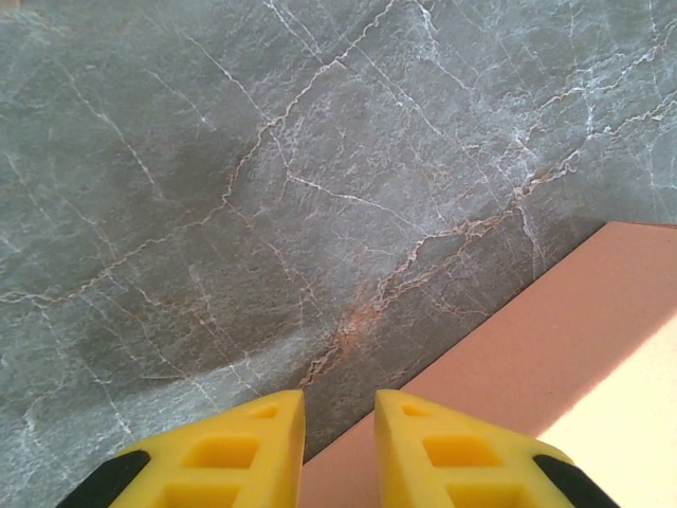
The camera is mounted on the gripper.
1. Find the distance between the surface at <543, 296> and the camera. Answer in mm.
It's 124 millimetres away.
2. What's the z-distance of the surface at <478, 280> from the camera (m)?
That's 0.13 metres.
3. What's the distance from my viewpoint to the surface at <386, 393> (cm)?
It's roughly 9 centimetres from the lens.
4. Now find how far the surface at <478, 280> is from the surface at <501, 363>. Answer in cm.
They're about 3 centimetres apart.
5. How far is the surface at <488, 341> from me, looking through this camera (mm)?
Close to 121 millimetres.
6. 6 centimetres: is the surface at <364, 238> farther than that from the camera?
Yes
